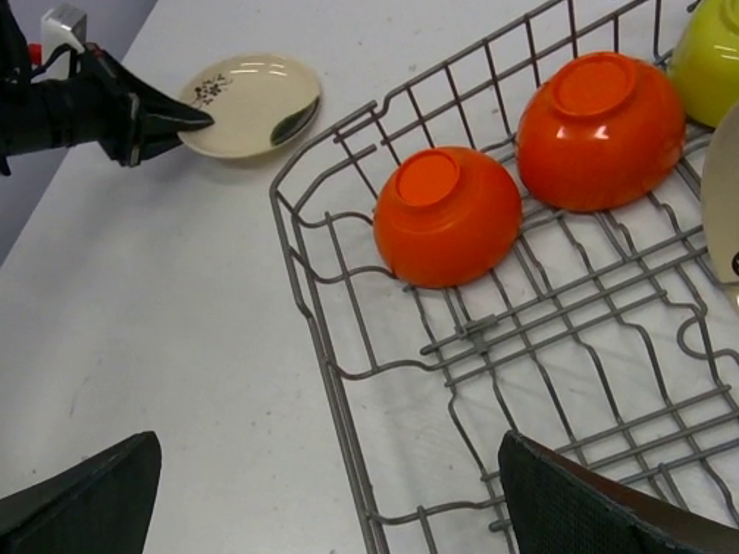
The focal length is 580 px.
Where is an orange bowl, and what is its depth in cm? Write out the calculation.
Pixel: (601, 130)
Edge pixels: (600, 53), (600, 209)
Size in pixels = 209 - 53 = 156 px
Actual size ≈ 9.8 cm
Depth = focal length · actual size / size in pixels = 580 · 9.8 / 156 = 36.4 cm
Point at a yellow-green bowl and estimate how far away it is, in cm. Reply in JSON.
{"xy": [732, 49], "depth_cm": 34.4}
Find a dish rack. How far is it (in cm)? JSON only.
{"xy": [604, 346], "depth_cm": 36.5}
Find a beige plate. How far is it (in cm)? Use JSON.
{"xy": [262, 96], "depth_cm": 61.8}
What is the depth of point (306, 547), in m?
0.404
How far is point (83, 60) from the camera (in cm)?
52.9
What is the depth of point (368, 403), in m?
0.426
